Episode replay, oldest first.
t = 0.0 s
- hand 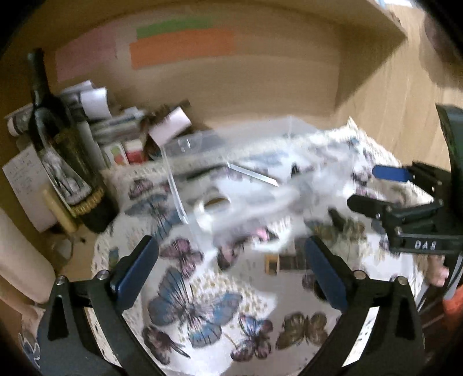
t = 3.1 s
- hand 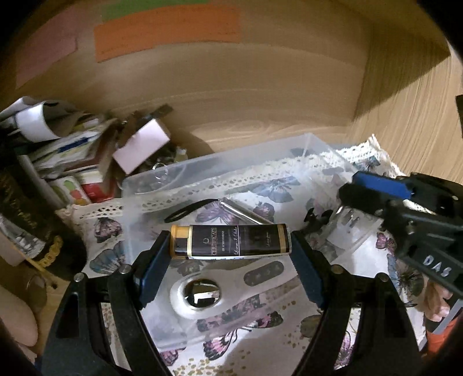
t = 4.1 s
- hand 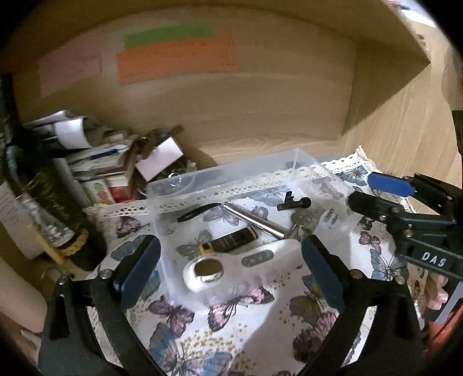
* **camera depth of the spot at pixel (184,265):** 20.3cm
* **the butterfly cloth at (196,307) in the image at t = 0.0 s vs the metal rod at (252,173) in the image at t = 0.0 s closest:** the butterfly cloth
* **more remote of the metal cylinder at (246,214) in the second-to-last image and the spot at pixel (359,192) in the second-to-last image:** the metal cylinder at (246,214) in the second-to-last image
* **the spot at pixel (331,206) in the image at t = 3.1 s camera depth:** 22.8cm
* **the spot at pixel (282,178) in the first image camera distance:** 28.9cm
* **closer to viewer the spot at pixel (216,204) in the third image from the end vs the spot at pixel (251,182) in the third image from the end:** the spot at pixel (216,204) in the third image from the end
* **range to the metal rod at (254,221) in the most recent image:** 25.0cm
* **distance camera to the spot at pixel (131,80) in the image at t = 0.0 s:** 25.7cm
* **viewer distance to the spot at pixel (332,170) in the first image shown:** 20.4cm
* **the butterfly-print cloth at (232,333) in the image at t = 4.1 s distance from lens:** 14.0cm
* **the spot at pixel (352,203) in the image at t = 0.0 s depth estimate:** 14.1cm
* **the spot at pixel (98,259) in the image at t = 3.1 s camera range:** 15.3cm
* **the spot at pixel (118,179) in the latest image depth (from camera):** 20.9cm
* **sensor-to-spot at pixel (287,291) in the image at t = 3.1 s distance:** 15.1cm
